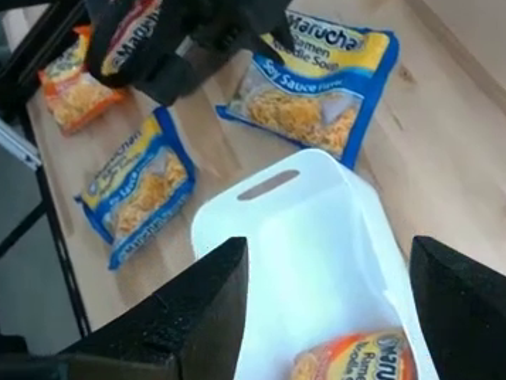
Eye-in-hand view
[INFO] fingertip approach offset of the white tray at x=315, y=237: 10.2 in
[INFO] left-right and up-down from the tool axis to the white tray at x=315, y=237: right by 0.2 in, then down by 5.0 in
